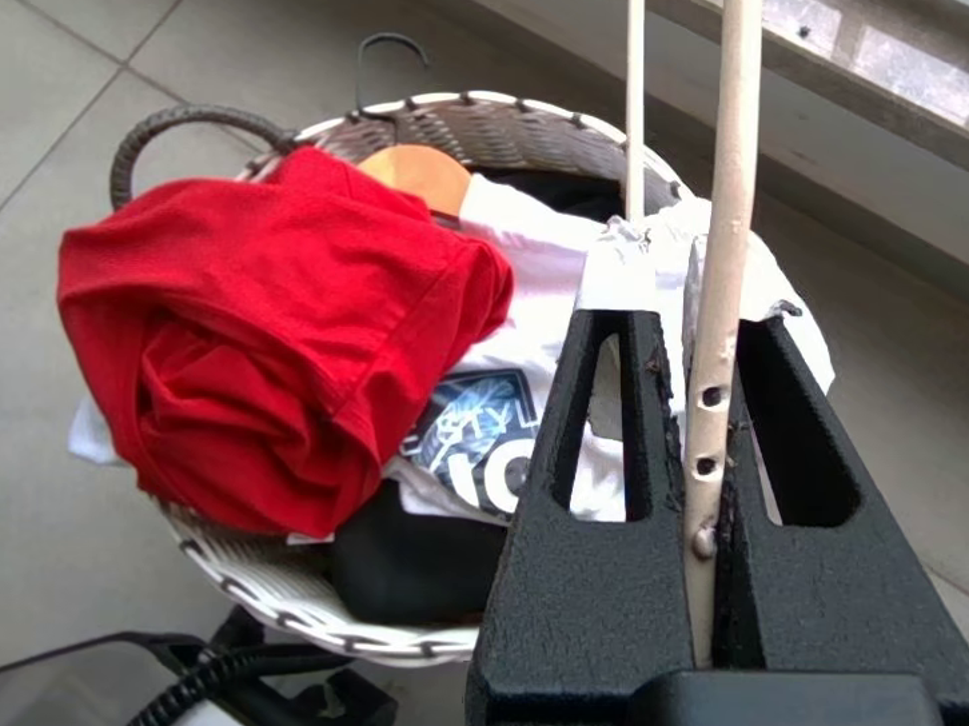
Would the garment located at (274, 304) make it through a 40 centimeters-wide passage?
yes
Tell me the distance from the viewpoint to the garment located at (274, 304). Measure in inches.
16.9
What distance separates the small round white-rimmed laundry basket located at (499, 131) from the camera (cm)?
57.6
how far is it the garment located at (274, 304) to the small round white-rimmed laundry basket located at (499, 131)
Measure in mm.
207
